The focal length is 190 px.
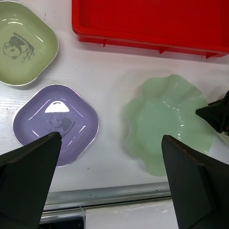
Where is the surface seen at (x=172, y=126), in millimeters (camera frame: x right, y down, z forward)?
(147, 30, 474)

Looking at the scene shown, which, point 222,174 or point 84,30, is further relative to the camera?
point 84,30

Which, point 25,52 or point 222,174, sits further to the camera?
point 25,52

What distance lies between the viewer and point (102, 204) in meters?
0.427

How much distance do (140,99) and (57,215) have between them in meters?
0.303

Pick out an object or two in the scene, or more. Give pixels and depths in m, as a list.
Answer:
- lavender plate (56, 121): 0.396 m
- bin (156, 19): 0.476 m
- olive-green panda plate (11, 43): 0.380 m

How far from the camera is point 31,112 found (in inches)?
14.81

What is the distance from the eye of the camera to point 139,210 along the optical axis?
431 mm

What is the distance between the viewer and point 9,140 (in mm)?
371

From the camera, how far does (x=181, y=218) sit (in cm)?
10.3

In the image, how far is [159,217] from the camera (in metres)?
0.444

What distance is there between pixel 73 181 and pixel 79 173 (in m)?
0.021

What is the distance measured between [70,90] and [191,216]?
33.5cm

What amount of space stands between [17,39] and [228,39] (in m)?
0.525

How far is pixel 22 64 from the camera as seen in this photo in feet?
1.257

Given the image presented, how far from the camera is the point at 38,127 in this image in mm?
384

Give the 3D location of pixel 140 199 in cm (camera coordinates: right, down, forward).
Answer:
(6.3, 20.5, 45.0)

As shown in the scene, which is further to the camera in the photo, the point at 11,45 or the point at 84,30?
the point at 11,45
